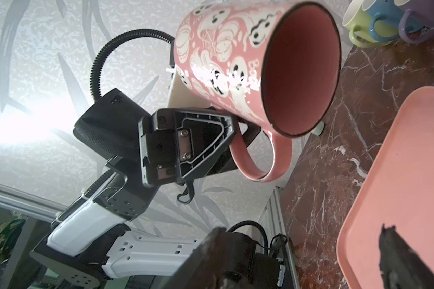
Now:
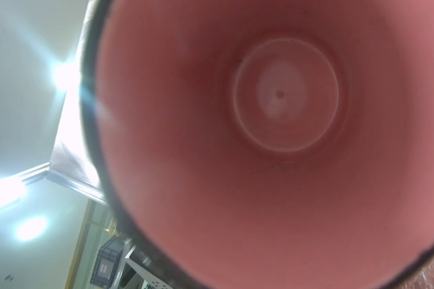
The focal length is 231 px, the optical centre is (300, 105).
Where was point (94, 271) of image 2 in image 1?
out of view
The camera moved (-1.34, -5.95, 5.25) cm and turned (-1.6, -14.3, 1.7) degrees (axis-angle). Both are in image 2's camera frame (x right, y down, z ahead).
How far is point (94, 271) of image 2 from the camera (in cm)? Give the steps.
Same point in image 1: out of view, so can't triangulate
Depth ~ 213.1 cm
